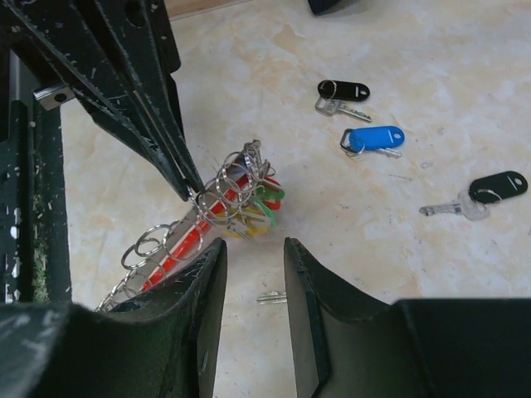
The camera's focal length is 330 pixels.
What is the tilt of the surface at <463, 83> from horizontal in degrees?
0

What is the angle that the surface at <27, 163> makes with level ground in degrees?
84

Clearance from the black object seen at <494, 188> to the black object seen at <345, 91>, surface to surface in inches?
4.6

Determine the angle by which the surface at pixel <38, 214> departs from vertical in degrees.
82

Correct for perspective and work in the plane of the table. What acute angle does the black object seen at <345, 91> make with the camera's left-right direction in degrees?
5

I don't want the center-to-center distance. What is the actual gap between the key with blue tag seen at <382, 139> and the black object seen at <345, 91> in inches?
1.2

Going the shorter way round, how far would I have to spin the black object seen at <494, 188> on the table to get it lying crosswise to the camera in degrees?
18

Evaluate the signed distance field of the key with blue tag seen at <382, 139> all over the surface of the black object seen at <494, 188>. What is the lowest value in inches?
2.3

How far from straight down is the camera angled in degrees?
22

